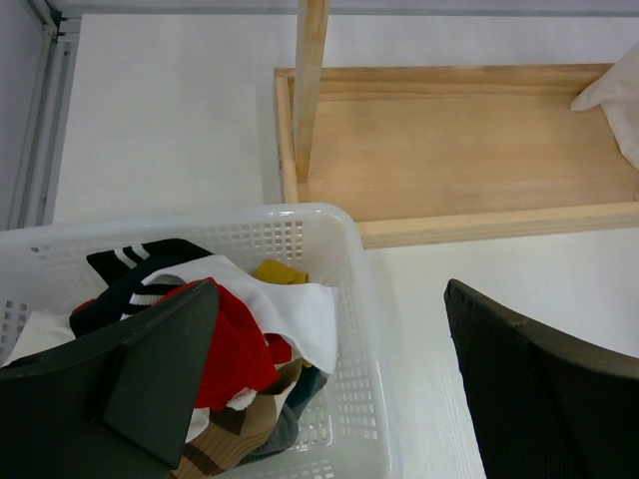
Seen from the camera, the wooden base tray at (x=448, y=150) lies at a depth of 534 mm.
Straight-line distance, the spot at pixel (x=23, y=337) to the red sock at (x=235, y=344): 189 mm.
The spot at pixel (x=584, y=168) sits 546 mm from the camera.
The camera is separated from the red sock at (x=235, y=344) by 297 mm.
